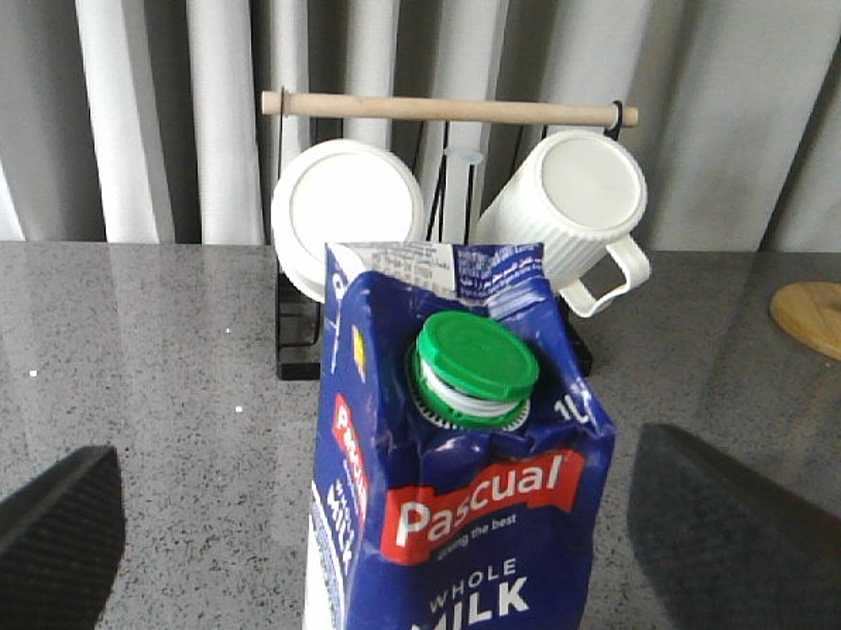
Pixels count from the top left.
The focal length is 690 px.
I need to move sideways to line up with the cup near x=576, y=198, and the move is 11.5 cm to the right.
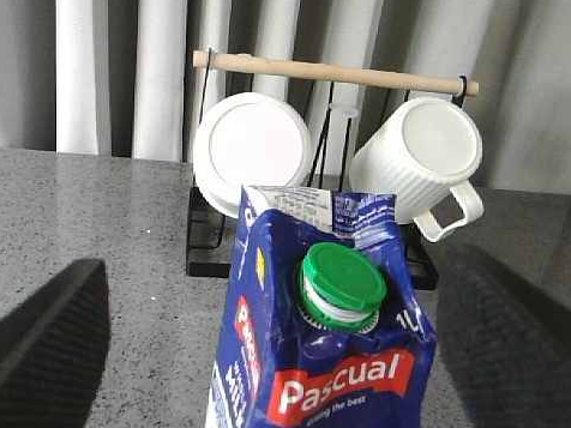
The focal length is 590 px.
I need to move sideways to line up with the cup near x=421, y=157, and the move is 10.9 cm to the right.
